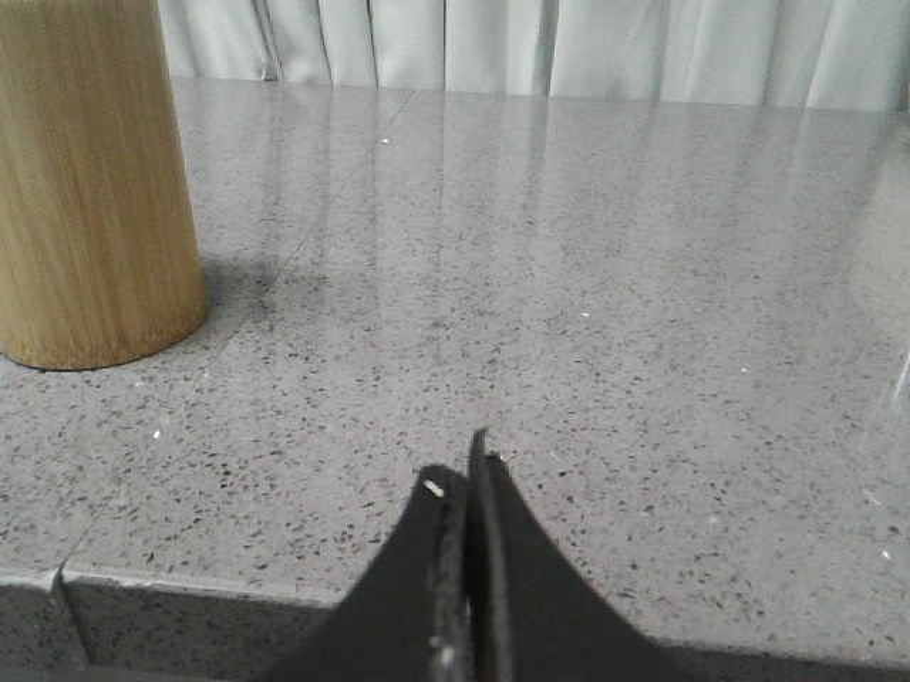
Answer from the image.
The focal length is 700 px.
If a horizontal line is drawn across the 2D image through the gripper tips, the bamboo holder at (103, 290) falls above it.
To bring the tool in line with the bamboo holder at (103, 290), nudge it left.
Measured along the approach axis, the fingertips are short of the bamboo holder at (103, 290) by 145 millimetres.
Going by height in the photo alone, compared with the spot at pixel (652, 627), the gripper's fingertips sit higher.
